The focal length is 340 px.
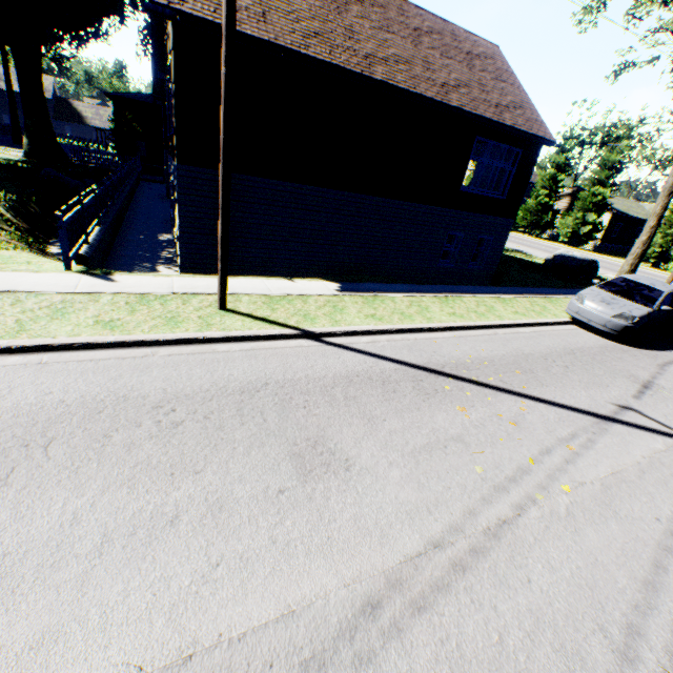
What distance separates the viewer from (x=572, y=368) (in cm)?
764

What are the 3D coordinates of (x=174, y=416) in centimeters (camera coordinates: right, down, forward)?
(-202, 100, 418)

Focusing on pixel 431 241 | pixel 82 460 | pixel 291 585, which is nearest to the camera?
pixel 291 585

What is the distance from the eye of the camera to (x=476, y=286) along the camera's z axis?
1291cm

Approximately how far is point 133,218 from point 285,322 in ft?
54.3

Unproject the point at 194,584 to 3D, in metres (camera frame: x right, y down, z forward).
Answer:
(-1.10, 1.92, 2.61)

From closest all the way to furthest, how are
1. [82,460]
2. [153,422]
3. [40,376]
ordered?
[82,460]
[153,422]
[40,376]

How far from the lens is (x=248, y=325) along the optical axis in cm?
658

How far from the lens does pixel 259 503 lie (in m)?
3.32

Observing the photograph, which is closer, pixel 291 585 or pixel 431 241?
pixel 291 585

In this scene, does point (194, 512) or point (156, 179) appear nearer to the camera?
point (194, 512)

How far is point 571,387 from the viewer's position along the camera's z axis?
266 inches

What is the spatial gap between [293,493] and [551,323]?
10100 millimetres

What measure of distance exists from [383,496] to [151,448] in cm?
258

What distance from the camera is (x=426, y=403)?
5383mm

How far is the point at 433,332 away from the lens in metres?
8.20

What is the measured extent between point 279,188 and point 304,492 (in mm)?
10488

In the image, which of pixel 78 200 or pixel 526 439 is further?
pixel 78 200

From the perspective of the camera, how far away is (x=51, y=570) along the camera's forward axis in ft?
8.30

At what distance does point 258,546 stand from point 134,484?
1385mm

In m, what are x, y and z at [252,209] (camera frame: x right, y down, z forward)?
(-2.83, -4.30, 11.41)

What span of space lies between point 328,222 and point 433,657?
1230 centimetres

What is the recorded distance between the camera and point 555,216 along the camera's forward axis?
4131 centimetres
